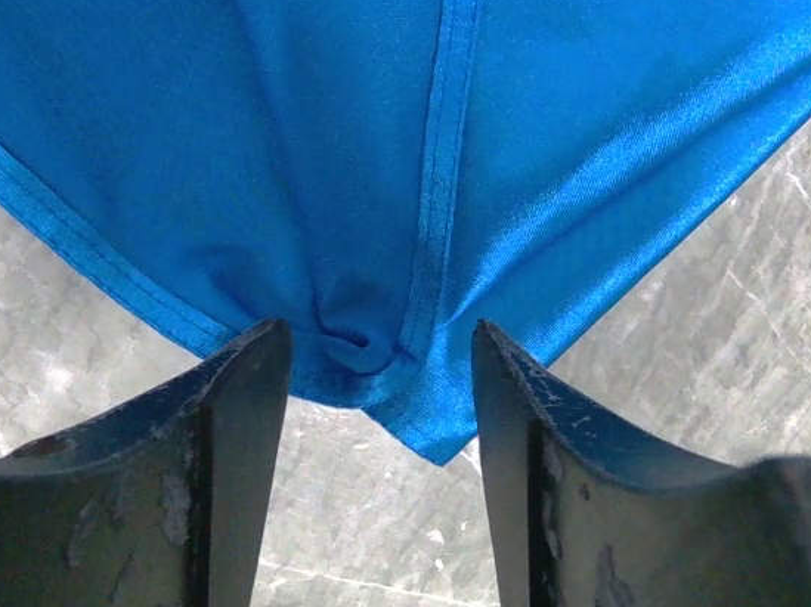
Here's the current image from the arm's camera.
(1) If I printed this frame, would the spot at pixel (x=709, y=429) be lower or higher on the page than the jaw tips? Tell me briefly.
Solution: In the frame, the spot at pixel (x=709, y=429) appears lower than the jaw tips.
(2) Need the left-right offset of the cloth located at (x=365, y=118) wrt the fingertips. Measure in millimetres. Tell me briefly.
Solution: Looks like 3 mm left.
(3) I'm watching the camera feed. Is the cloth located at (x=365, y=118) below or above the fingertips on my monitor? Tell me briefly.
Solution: The cloth located at (x=365, y=118) appears above the fingertips in the picture.
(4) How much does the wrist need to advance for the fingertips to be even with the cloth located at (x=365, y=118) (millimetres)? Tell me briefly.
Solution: Something like 39 mm.
